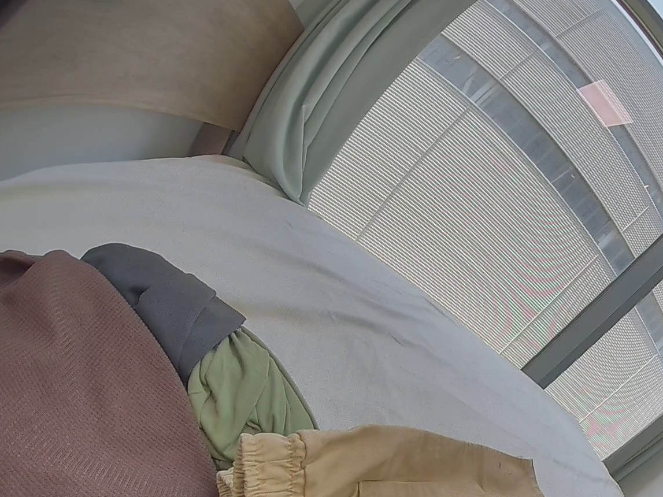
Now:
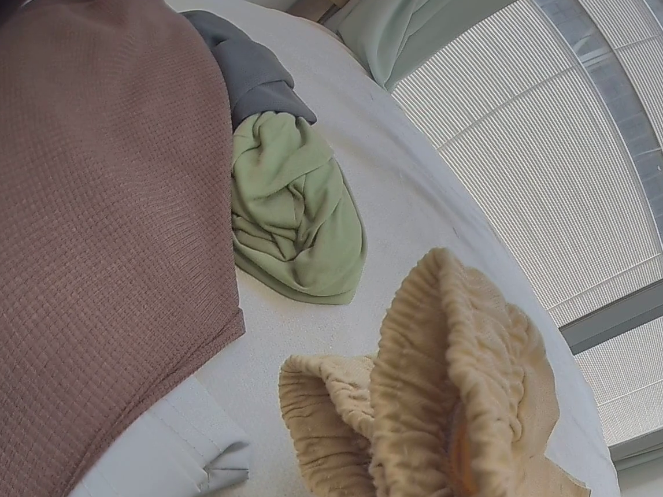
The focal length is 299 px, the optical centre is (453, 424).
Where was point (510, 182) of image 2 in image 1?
[442, 245]
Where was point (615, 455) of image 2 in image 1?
[617, 464]
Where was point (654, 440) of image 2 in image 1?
[652, 431]
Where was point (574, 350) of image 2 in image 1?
[550, 380]
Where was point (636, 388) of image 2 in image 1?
[619, 389]
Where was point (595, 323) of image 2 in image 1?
[563, 344]
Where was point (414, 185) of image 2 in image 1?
[350, 308]
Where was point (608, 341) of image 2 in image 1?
[578, 357]
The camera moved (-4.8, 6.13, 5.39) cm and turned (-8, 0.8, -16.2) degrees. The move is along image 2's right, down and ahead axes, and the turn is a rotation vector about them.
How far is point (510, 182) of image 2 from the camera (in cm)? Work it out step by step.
In image 1: (442, 245)
Lens distortion: too large to triangulate
Estimated depth ≈ 91.1 cm
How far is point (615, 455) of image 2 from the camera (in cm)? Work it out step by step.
In image 1: (617, 464)
Lens distortion: too large to triangulate
Estimated depth ≈ 186.3 cm
